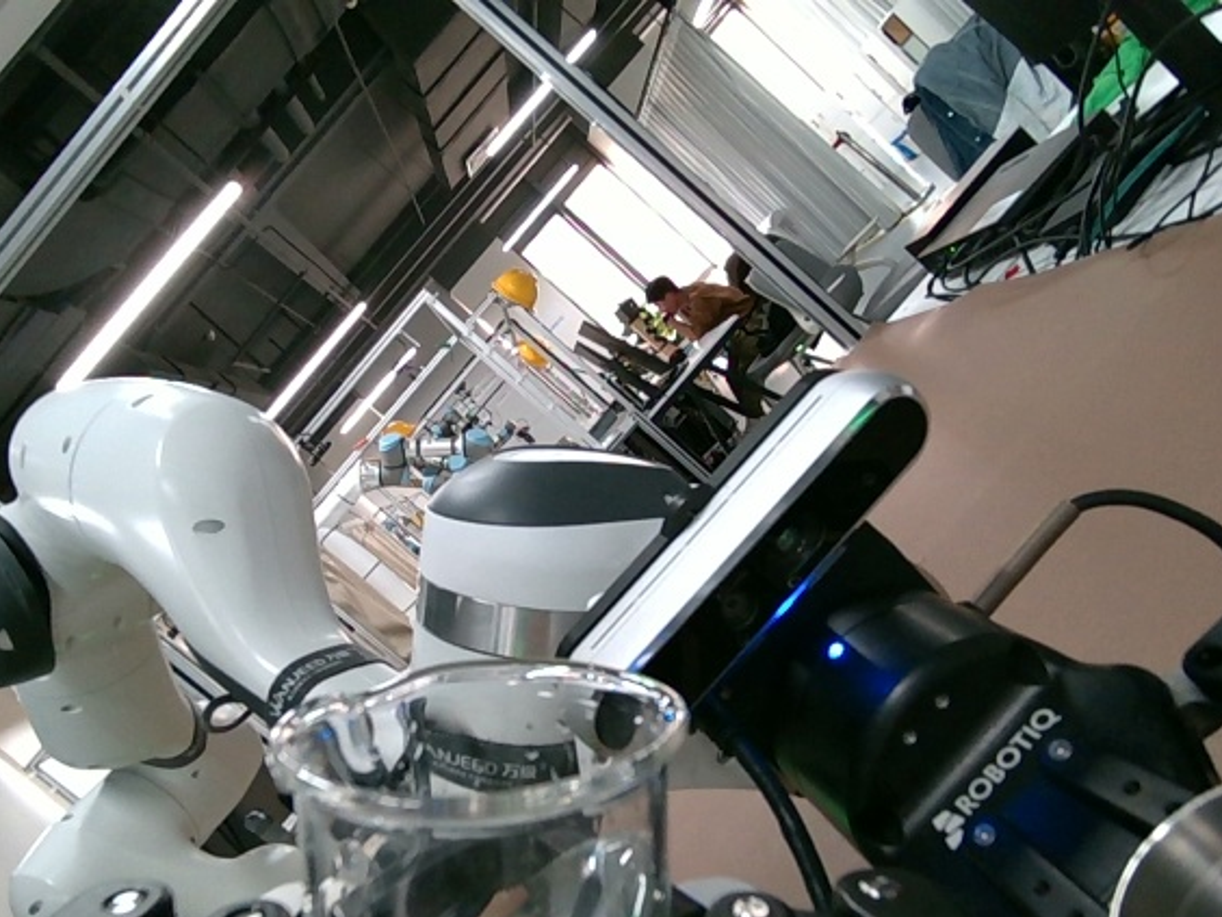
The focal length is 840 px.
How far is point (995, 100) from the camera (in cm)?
227.4
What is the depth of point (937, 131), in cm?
247.4
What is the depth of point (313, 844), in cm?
9.7
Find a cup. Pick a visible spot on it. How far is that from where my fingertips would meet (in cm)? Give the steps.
Where the fingertips would meet: at (521, 829), depth ≈ 16.4 cm
Cup: at (477, 803), depth ≈ 9.4 cm
Forward = object depth - fingertip depth = 9.4 - 16.4 = -7.0 cm
Right of the fingertips ≈ 0.0 cm
Down from the fingertips ≈ -2.8 cm
Total distance = √(forward² + right² + down²) = √((-7.0)² + 0.0² + (-2.8)²) = 7.5 cm
